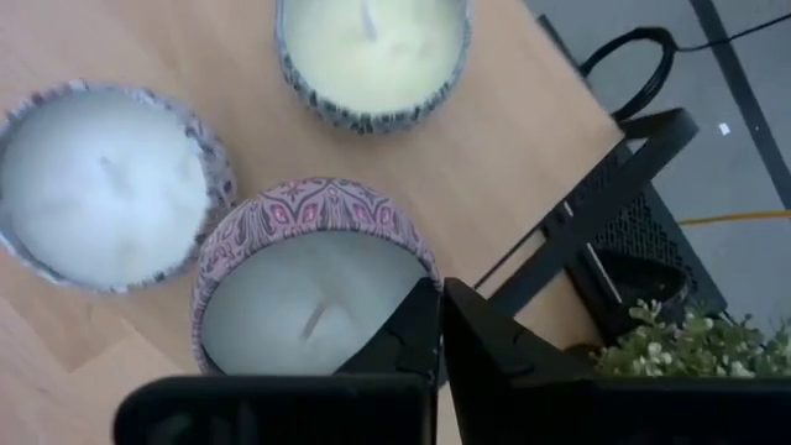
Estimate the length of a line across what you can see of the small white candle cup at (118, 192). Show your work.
Actual size ≈ 5.7 cm
Edges: (118, 87), (118, 292)
Apparent size = 292 − 87 = 205 px
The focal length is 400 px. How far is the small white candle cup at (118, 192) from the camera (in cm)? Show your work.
Depth = focal length × actual size ÷ apparent size = 400 × 5.7 ÷ 205 = 11.1 cm
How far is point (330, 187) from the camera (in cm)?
10.0
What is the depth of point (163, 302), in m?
0.286
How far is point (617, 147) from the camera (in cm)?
17.2
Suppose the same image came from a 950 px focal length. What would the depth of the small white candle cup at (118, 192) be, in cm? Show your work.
Depth = focal length × actual size ÷ apparent size = 950 × 5.7 ÷ 205 = 26.4 cm
